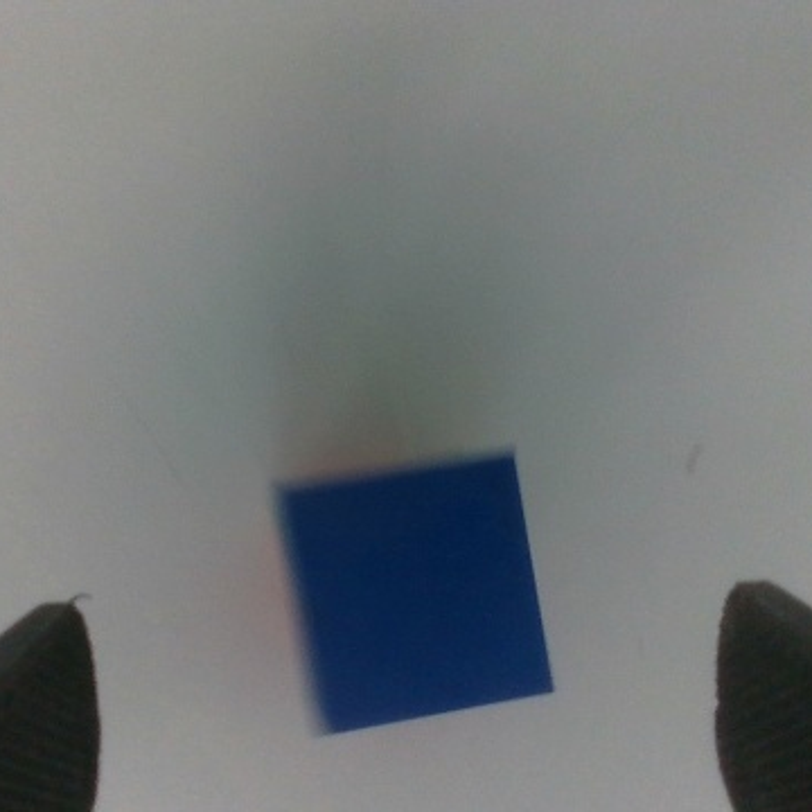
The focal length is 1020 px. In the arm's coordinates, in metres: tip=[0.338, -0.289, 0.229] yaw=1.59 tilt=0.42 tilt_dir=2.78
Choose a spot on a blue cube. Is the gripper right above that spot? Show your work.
Blue cube: pixel (416, 585)
Going straight down, the gripper lands at: (287, 521)
Offset right in the image ≈ 0.021 m
Offset up in the image ≈ -0.005 m
Image right, in the arm's axes = (cos(yaw), sin(yaw)) = (cos(1.59), sin(1.59)) = (-0.019, 1.000)
Image up, in the arm's axes = (-sin(yaw), cos(yaw)) = (-1.000, -0.019)
Move = offset right · image right + offset up · image up = 0.021 · (-0.019, 1.000) + (-0.005) · (-1.000, -0.019) = (0.005, 0.021) m
Target = tip + move = (0.338, -0.289) + (0.005, 0.021) = (0.343, -0.268) m
Distance to move = √(0.005² + 0.021²) = 0.022 m
Lined up (within 0.02 m)? 0.022 ≥ 0.02, so no
